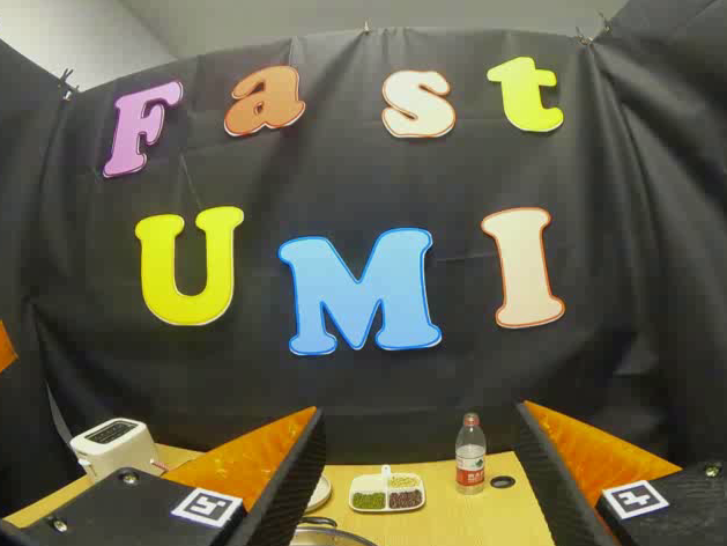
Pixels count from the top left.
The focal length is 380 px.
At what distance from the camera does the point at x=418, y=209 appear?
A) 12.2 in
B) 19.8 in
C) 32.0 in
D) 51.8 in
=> C)
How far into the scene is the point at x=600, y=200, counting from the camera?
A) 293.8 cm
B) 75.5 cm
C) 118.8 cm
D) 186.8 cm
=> B)
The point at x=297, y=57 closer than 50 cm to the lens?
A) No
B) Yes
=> A)
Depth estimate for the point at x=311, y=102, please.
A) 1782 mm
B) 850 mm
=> B)
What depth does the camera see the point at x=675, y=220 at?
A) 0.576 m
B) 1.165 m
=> A)
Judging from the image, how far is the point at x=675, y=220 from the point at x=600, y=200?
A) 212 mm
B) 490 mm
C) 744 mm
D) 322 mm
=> A)
